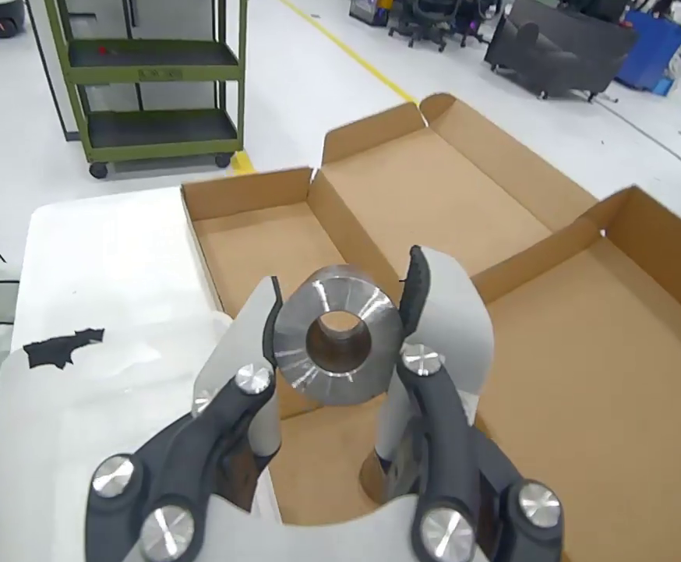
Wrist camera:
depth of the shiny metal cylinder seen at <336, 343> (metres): 0.1
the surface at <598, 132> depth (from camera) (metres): 2.8
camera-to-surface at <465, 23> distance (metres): 3.6
